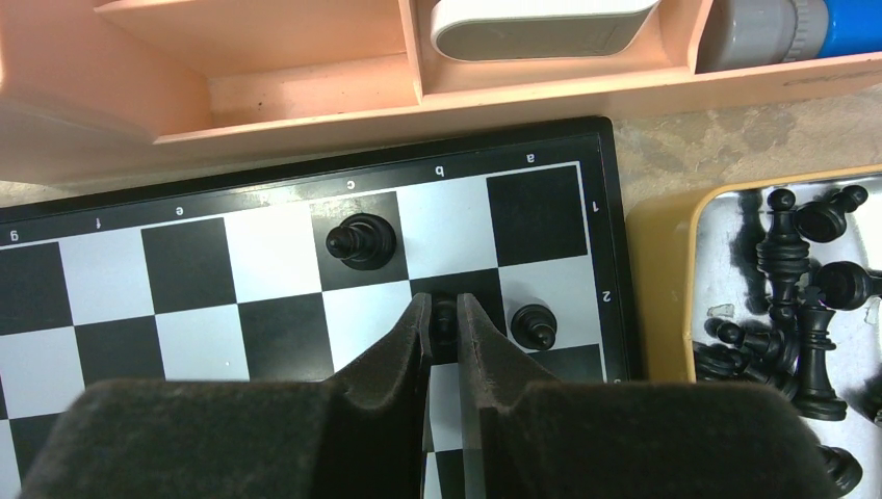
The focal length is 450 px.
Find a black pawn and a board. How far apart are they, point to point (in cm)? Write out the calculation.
Black pawn: at (822, 224), depth: about 15.5 cm
Board: at (173, 281), depth: about 16.2 cm
Offset across the image: about 23.0 cm
Depth offset = 16.2 - 15.5 = 0.7 cm
Total distance = sqrt(offset across the image^2 + depth offset^2) = sqrt(23.0^2 + 0.7^2) = 23.0 cm
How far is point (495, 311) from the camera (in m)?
0.159
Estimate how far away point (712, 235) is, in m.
0.169
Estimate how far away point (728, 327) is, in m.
0.166
